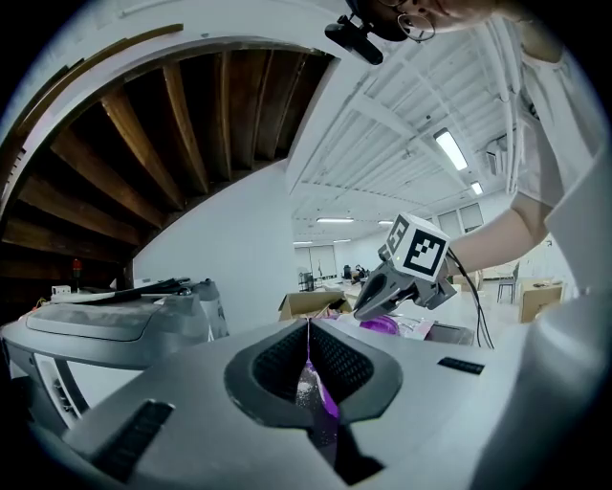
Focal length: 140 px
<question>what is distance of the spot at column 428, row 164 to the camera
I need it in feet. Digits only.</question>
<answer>6.3</answer>
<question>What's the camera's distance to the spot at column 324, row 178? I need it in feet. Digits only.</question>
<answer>8.1</answer>
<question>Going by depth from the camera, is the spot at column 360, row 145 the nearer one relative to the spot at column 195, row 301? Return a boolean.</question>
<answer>False</answer>
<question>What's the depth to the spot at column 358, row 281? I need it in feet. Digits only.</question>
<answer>17.2</answer>
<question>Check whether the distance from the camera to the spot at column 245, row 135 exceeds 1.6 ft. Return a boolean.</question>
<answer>True</answer>
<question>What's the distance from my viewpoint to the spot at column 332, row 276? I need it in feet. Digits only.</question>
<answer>18.4</answer>
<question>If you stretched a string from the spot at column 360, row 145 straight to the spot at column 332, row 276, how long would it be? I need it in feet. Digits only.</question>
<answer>15.5</answer>
